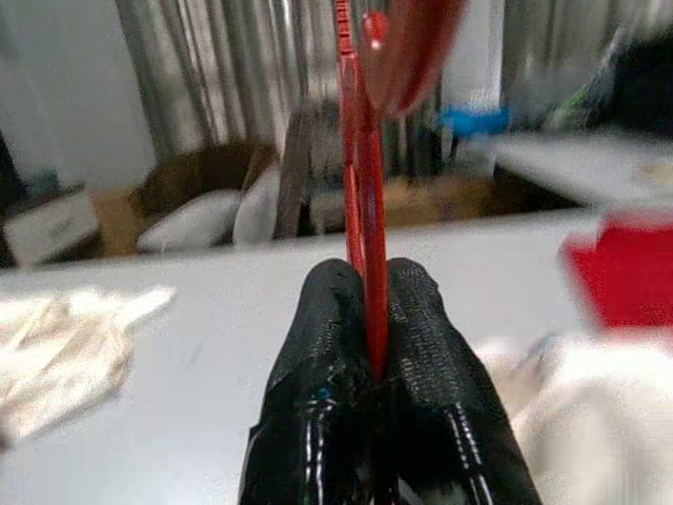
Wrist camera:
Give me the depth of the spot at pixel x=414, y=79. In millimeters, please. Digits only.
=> 58
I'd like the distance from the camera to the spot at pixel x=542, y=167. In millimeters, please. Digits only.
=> 875
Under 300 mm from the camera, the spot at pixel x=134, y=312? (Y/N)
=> N
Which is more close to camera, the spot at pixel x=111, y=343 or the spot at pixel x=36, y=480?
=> spot at pixel x=36, y=480
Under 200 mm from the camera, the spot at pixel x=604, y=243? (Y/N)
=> N
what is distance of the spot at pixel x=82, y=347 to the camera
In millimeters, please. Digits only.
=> 414
